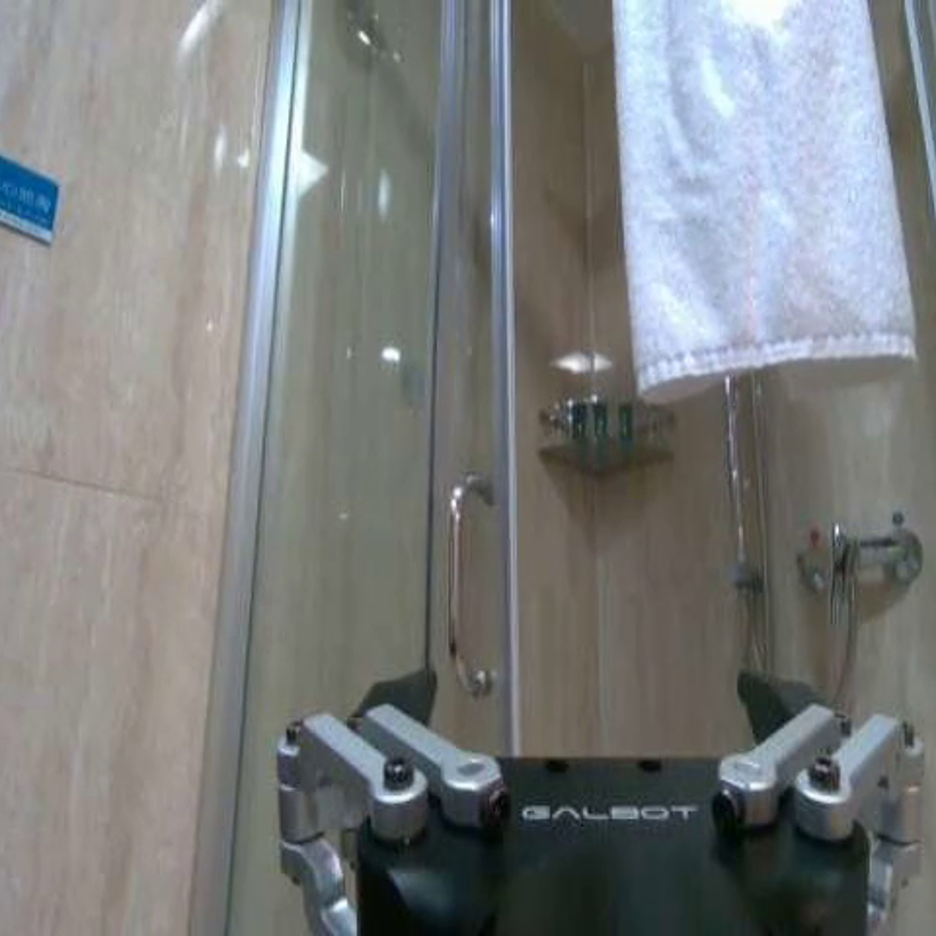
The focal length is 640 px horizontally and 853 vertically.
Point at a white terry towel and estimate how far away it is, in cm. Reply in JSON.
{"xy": [765, 248], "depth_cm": 48.1}
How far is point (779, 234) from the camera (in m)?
0.479
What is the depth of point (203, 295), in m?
0.846
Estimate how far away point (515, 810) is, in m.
0.130
